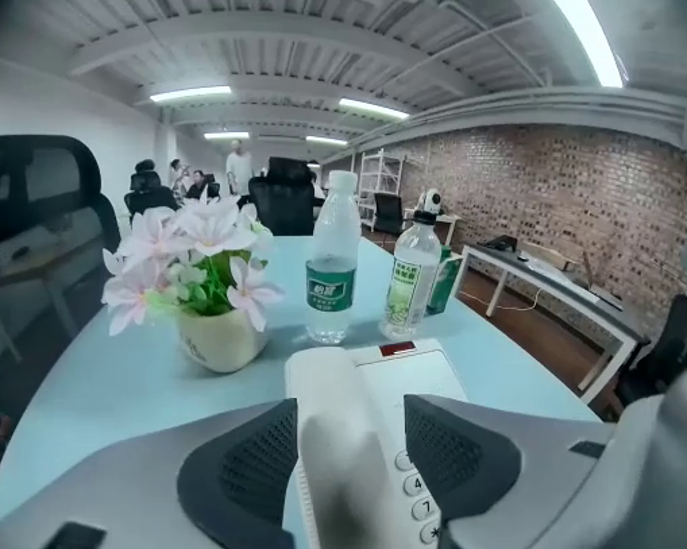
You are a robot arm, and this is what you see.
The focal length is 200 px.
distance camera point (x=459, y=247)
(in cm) 326.5 cm.
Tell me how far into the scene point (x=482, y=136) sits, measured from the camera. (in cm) 261.7 cm.
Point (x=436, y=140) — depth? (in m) 3.517 m.
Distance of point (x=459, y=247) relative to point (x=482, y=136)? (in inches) 76.0 in.
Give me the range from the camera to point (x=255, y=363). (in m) 0.240 m.
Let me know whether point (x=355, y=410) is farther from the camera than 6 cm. Yes.
